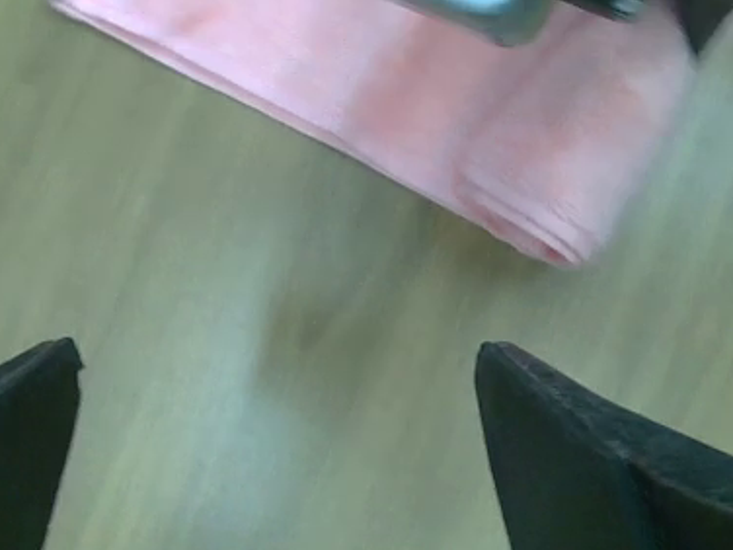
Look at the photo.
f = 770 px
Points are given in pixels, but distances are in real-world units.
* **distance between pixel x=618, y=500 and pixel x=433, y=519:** 22.3 centimeters
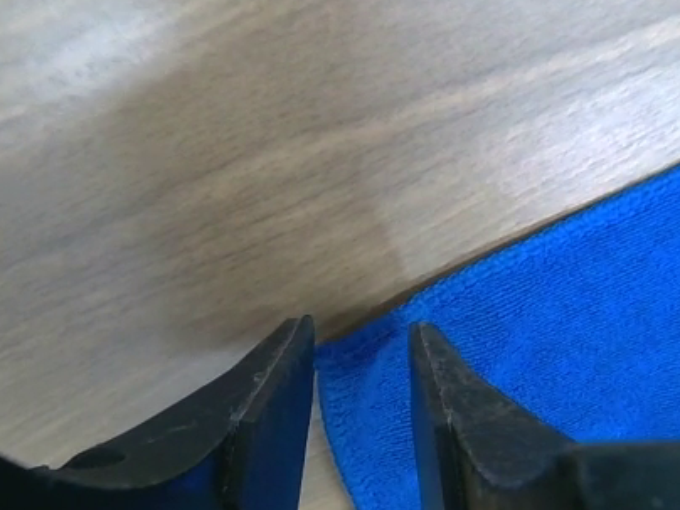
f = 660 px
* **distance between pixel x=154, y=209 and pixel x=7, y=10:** 4.6 centimeters
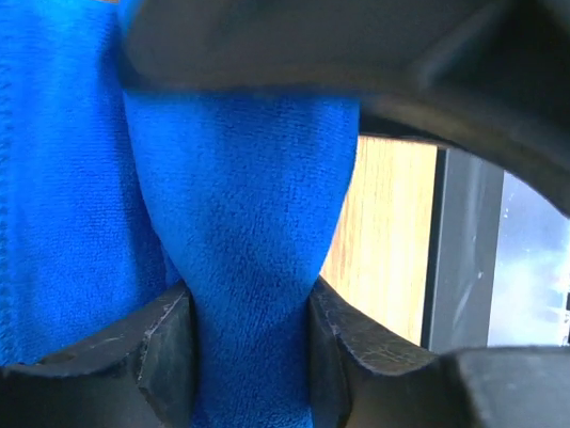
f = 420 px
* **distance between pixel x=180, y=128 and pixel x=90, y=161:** 3.8 centimeters
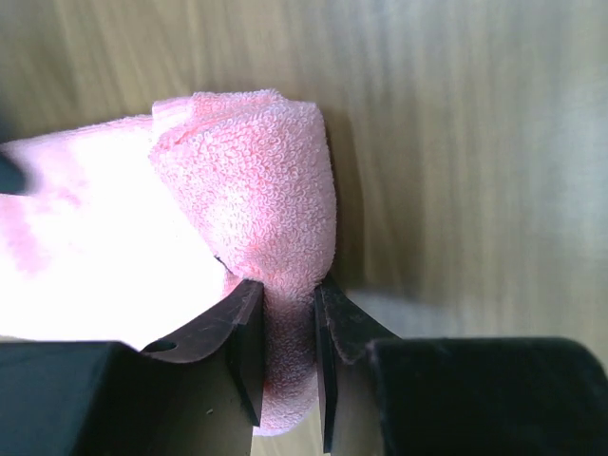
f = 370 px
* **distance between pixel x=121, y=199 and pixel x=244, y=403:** 11.1 centimeters
